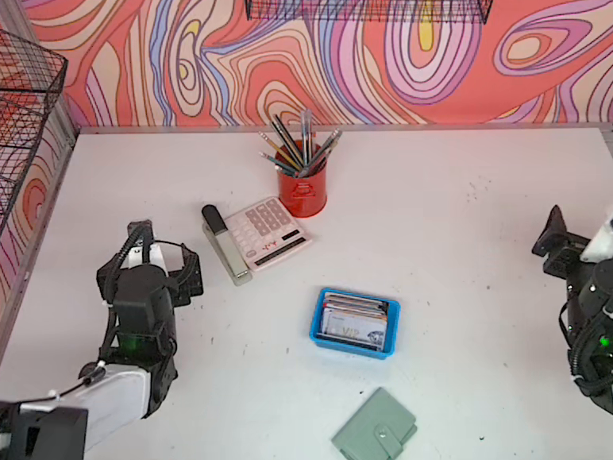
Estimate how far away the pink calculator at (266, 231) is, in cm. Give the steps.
Edges: (236, 246), (297, 216)
True size ~ 12.3 cm
Apparent size = sqrt((297 - 236)**2 + (246 - 216)**2) = 68 px
Focal length ~ 580 px
Distance = focal length * true size / apparent size = 580 * 12.3 / 68 = 104.9 cm
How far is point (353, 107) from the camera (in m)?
1.256
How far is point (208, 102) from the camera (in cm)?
123.4
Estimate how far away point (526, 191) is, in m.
1.138
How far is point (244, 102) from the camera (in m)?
1.236
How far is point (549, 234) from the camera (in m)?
0.791
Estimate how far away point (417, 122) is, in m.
1.289
